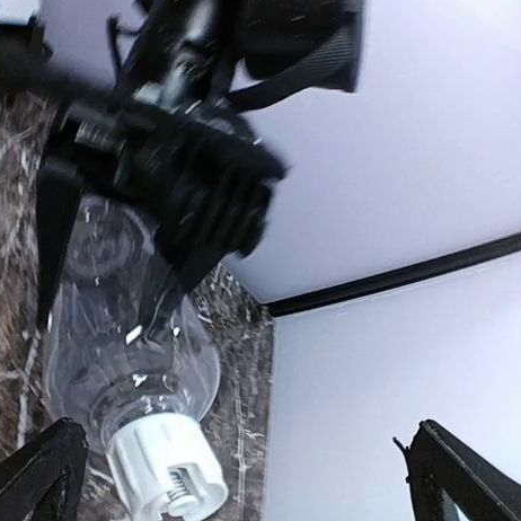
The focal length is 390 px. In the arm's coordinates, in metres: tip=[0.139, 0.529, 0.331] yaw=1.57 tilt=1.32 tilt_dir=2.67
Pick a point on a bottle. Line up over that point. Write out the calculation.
Bottle: pixel (127, 413)
Going straight down, the gripper lands at: (208, 448)
Gap right in the picture ≈ -0.013 m
Gap up in the picture ≈ 0.009 m
Picture right, in the arm's axes = (cos(yaw), sin(yaw)) = (cos(1.57), sin(1.57)) = (0.001, 1.000)
Picture up, in the arm's axes = (-sin(yaw), cos(yaw)) = (-1.000, 0.001)
Move = gap right × picture right + gap up × picture up = -0.013 × (0.001, 1.000) + 0.009 × (-1.000, 0.001) = (-0.009, -0.013) m
Goal = tip + move = (0.139, 0.529) + (-0.009, -0.013) = (0.130, 0.516) m
Length of the move = √((-0.009)² + (-0.013)²) = 0.016 m
Lined up before moving (within 0.02 m)? 0.016 < 0.02, so yes
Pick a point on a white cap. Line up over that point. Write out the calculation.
White cap: pixel (165, 467)
Going straight down, the gripper lands at: (208, 448)
Gap right in the picture ≈ -0.012 m
Gap up in the picture ≈ -0.007 m
Picture right, in the arm's axes = (cos(yaw), sin(yaw)) = (cos(1.57), sin(1.57)) = (0.001, 1.000)
Picture up, in the arm's axes = (-sin(yaw), cos(yaw)) = (-1.000, 0.001)
Move = gap right × picture right + gap up × picture up = -0.012 × (0.001, 1.000) + (-0.007) × (-1.000, 0.001) = (0.007, -0.012) m
Goal = tip + move = (0.139, 0.529) + (0.007, -0.012) = (0.146, 0.517) m
Length of the move = √(0.007² + (-0.012)²) = 0.014 m
Lined up before moving (within 0.02 m)? 0.014 < 0.02, so yes
